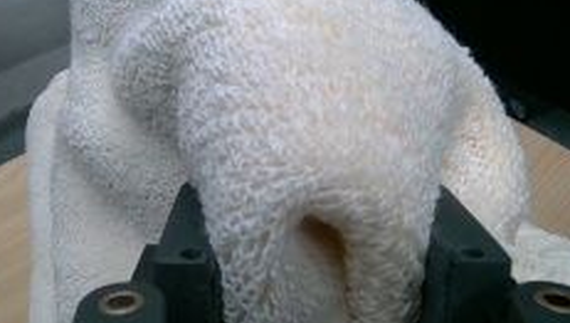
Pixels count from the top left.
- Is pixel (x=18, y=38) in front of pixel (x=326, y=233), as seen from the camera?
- no
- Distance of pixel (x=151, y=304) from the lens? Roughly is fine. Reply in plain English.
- Roughly 0.07m from the viewpoint.
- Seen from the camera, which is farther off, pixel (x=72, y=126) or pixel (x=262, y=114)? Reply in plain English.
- Pixel (x=72, y=126), by depth.
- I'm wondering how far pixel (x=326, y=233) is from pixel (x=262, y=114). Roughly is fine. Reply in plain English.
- ~0.02m
